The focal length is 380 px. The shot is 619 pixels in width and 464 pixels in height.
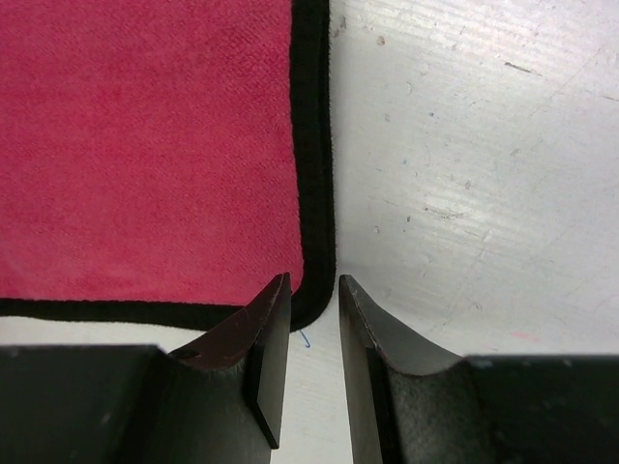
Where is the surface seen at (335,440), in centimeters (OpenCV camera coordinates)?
(1.0, 11.8, 22.1)

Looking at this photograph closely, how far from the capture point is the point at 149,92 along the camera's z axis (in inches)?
5.77

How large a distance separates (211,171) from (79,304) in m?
0.105

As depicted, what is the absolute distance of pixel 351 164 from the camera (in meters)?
0.152

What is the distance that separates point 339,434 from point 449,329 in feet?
0.311

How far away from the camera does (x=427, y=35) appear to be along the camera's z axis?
0.427 ft

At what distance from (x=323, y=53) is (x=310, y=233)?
68 millimetres

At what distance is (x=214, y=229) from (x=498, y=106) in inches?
4.86

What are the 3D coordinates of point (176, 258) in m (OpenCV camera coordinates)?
(-0.066, 0.010, 0.177)

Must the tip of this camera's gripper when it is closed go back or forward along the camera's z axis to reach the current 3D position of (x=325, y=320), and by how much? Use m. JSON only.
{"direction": "forward", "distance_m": 0.036}

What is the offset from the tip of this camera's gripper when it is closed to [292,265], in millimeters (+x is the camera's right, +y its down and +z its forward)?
(-10, -6, 21)

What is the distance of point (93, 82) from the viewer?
147mm

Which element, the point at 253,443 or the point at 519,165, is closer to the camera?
the point at 253,443

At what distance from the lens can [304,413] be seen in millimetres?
215

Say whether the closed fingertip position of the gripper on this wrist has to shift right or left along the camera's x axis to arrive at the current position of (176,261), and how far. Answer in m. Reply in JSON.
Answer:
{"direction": "left", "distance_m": 0.064}

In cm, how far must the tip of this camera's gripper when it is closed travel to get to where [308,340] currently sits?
5.5

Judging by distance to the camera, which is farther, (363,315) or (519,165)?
(519,165)

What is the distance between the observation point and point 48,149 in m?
0.160

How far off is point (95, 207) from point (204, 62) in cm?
8.4

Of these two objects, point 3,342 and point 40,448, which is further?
point 3,342

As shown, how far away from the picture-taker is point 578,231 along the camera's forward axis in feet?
0.498

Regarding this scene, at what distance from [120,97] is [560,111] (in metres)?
0.165

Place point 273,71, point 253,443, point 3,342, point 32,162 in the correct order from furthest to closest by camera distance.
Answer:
point 3,342 → point 32,162 → point 273,71 → point 253,443

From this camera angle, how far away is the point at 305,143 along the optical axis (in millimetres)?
144

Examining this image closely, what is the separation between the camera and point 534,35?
4.96 inches

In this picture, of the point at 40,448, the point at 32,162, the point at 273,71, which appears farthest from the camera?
the point at 32,162

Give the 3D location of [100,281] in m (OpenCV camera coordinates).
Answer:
(-0.108, 0.022, 0.188)
